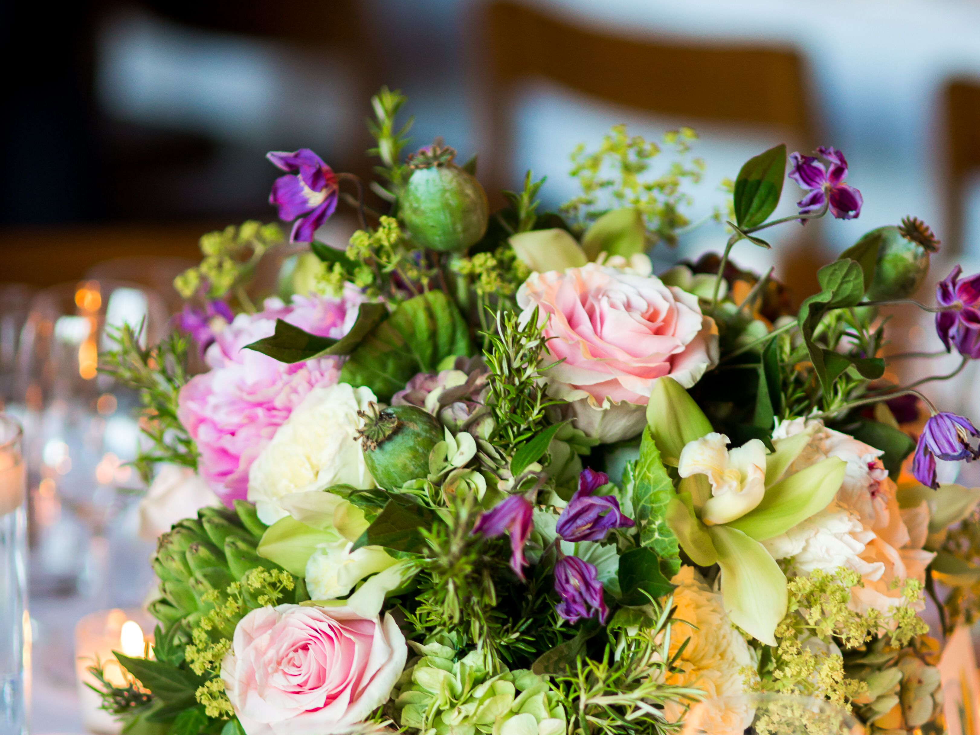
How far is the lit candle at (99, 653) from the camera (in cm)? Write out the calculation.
Edge pixels: (116, 608), (108, 734)
True span ≈ 6.3 cm
Apparent span = sqrt((116 - 108)^2 + (734 - 608)^2) = 126 px
Focal length ≈ 3950 px
Distance from the camera = focal length * true span / apparent span = 3950 * 6.3 / 126 = 197.5 cm
